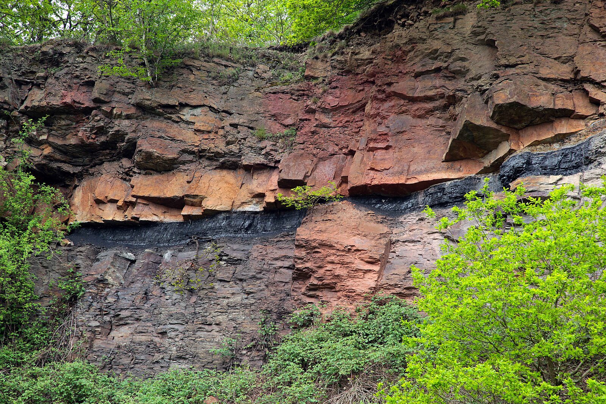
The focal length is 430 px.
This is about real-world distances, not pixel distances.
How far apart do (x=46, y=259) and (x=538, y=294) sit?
1145 cm

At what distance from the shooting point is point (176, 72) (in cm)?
1323

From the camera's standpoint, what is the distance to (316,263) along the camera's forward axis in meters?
9.92

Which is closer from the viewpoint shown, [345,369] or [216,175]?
[345,369]

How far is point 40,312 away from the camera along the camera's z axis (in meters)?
10.7

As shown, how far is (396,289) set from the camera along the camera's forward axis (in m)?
9.10

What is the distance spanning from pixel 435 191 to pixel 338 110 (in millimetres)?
3633

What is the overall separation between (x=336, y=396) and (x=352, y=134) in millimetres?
6666

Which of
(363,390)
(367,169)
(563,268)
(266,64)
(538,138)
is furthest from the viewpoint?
(266,64)

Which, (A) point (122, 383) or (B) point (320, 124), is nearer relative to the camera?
(A) point (122, 383)

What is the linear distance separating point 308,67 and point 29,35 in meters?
10.8

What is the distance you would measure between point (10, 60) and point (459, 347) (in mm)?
15340

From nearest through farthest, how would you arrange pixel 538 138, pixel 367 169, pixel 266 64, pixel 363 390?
1. pixel 363 390
2. pixel 538 138
3. pixel 367 169
4. pixel 266 64

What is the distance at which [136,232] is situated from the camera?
12.2 meters

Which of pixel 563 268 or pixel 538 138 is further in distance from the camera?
pixel 538 138

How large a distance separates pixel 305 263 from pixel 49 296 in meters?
6.60

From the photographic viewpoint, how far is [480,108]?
9.66 meters

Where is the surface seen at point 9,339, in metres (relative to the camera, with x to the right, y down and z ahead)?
(-6.89, 3.24, 10.16)

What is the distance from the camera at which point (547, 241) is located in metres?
5.04

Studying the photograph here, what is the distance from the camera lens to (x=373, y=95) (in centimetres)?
1141

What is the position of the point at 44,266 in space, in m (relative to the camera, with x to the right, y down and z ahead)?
(-6.75, 1.68, 11.29)

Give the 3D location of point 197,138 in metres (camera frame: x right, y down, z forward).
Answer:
(-3.05, -1.84, 12.48)

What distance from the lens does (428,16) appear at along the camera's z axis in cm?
1127
